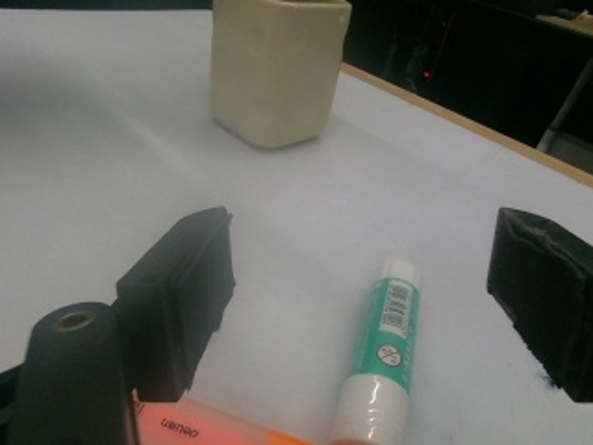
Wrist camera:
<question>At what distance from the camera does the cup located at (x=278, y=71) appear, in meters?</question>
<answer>0.277 m</answer>
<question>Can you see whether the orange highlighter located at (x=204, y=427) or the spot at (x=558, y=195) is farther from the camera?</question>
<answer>the spot at (x=558, y=195)</answer>
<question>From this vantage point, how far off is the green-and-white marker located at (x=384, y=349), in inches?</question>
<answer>6.0 in</answer>
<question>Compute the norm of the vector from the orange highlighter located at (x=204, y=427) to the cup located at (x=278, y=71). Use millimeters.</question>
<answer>223 mm</answer>
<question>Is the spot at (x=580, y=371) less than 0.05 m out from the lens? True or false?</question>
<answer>false</answer>
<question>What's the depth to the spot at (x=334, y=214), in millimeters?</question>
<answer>266 mm</answer>
